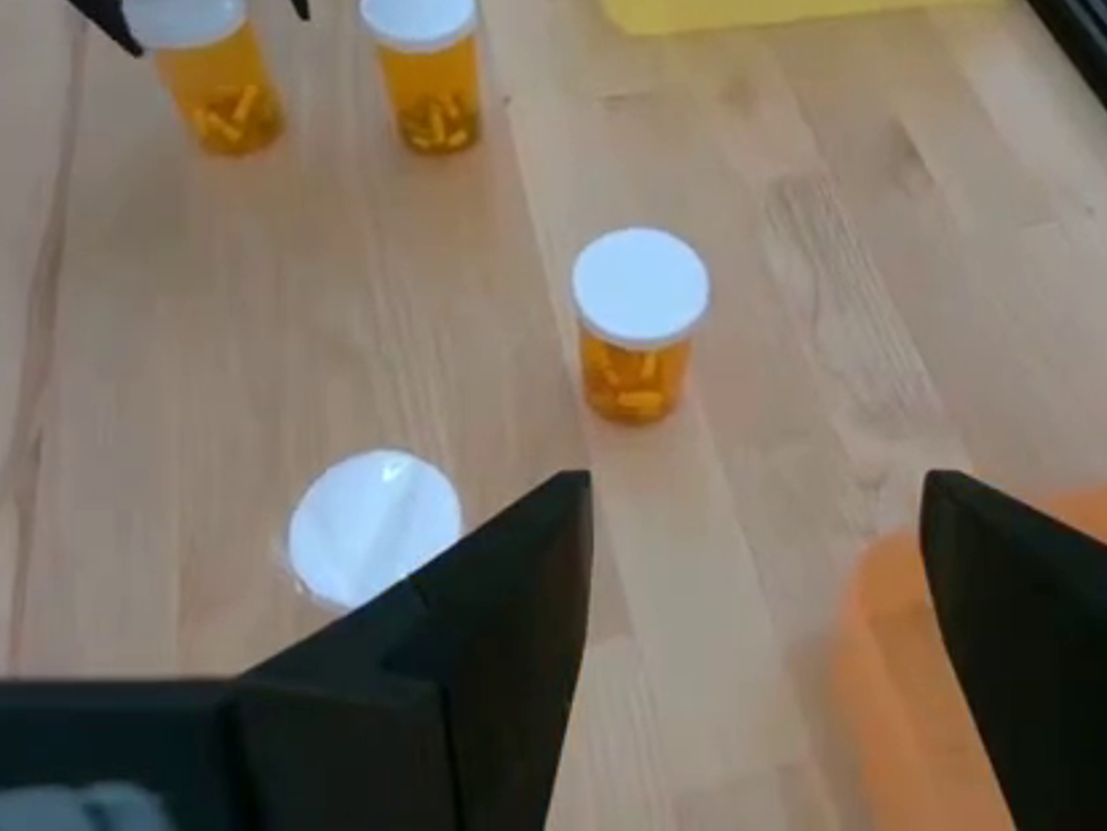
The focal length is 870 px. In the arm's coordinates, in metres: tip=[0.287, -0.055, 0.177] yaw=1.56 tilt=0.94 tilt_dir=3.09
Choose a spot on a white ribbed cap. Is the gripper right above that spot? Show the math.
White ribbed cap: pixel (183, 4)
Going straight down, the gripper lands at: (669, 750)
Error right in the image ≈ -0.193 m
Error up in the image ≈ 0.250 m
Image right, in the arm's axes = (cos(yaw), sin(yaw)) = (cos(1.56), sin(1.56)) = (0.011, 1.000)
Image up, in the arm's axes = (-sin(yaw), cos(yaw)) = (-1.000, 0.011)
Move = error right * image right + error up * image up = -0.193 * (0.011, 1.000) + 0.250 * (-1.000, 0.011) = (-0.252, -0.190) m
Target = tip + move = (0.287, -0.055) + (-0.252, -0.190) = (0.035, -0.245) m
Length of the move = sqrt((-0.252)^2 + (-0.190)^2) = 0.316 m
Lined up (within 0.02 m)? 0.316 >= 0.02, so no
